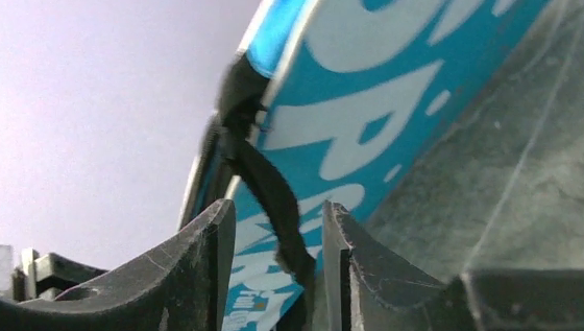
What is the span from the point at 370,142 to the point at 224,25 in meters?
0.786

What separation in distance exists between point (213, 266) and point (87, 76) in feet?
2.772

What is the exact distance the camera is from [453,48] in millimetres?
226

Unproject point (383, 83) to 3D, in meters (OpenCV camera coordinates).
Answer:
(0.043, -0.038, 0.210)

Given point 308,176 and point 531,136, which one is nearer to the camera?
point 308,176

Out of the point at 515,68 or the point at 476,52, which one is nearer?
the point at 476,52

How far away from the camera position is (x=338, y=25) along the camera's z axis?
0.516 ft

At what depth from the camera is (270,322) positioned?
47.9cm

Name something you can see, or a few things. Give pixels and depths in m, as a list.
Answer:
- black strap [268,193]: 0.183 m

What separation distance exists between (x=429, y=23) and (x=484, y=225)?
172 mm

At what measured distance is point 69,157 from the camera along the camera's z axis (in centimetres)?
83.1

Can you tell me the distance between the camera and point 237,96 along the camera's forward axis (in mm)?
165

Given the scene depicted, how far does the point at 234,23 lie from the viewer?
96.7cm

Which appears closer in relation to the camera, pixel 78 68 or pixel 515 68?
pixel 515 68

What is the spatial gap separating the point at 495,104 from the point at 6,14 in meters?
0.840

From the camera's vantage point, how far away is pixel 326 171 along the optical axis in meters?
0.247

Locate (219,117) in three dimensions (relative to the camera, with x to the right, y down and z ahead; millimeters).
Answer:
(-27, -18, 171)

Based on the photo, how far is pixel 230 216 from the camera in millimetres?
139
